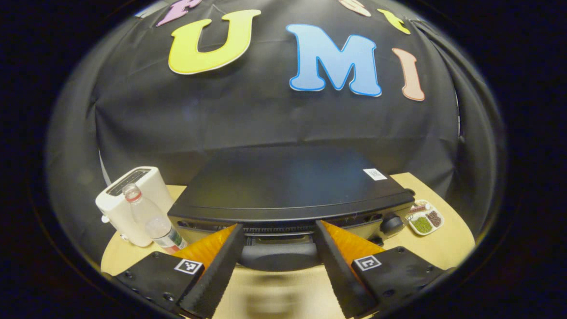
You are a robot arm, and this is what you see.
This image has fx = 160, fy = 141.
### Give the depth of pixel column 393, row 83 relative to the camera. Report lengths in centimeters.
I'd estimate 40.4 centimeters.

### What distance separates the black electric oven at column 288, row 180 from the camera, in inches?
About 8.8 inches.

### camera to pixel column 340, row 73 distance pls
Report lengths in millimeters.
The camera is 404 millimeters from pixel column 340, row 73.

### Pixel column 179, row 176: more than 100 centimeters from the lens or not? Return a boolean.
False

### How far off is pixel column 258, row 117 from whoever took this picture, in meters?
I'd estimate 0.450 meters.

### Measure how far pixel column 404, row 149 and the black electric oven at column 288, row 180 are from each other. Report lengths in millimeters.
It comes to 618 millimeters.

